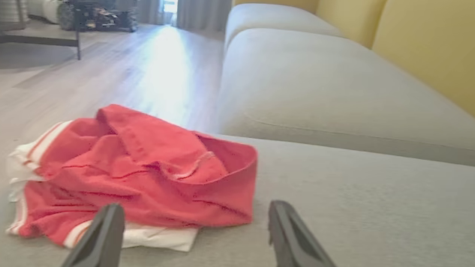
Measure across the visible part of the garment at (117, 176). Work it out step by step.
Real size ≈ 23.4 cm
Endpoints: (9, 173), (254, 181)
Apparent size = sqrt((254 - 9)^2 + (181 - 173)^2) = 245 px
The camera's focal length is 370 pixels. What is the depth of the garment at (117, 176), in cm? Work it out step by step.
Distance from the camera = focal length * real size / apparent size = 370 * 23.4 / 245 = 35.3 cm
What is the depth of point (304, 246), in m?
0.088
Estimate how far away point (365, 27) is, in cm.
166.8
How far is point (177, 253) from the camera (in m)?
0.302
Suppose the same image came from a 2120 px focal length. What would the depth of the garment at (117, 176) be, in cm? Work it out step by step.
Distance from the camera = focal length * real size / apparent size = 2120 * 23.4 / 245 = 202.5 cm
